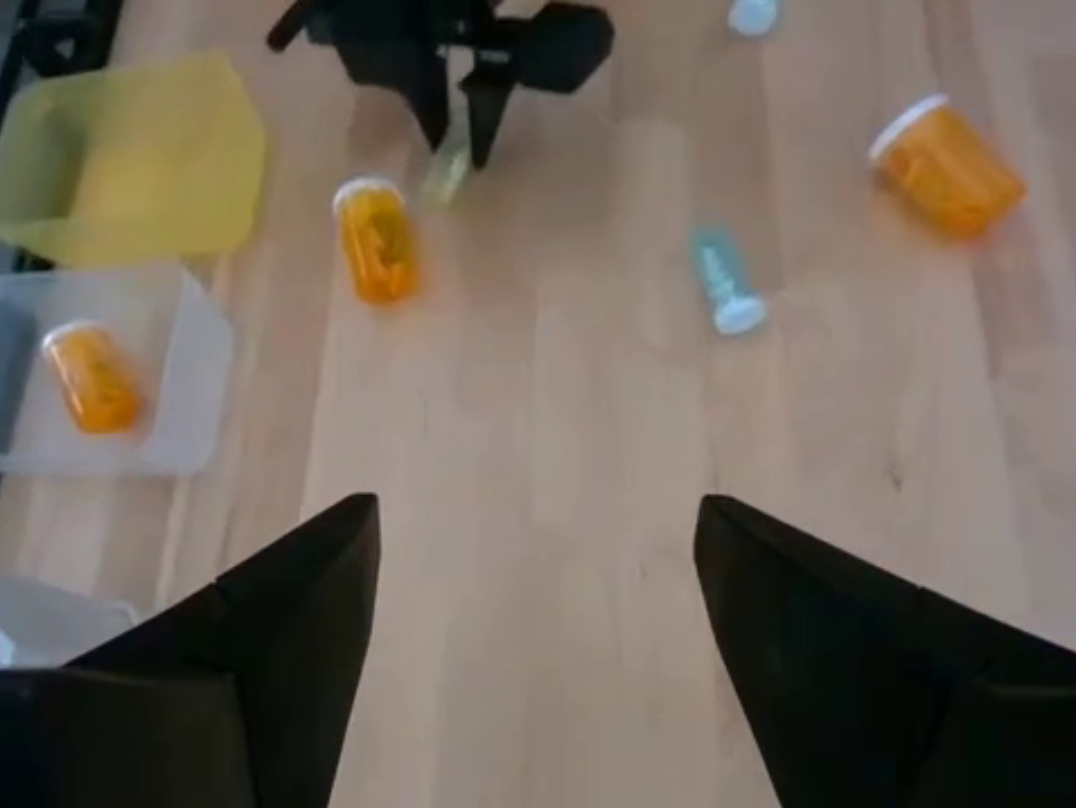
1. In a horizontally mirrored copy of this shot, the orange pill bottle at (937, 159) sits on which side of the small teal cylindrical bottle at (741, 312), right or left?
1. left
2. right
1
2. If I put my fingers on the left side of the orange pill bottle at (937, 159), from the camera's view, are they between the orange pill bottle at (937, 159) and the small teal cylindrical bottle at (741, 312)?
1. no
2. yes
2
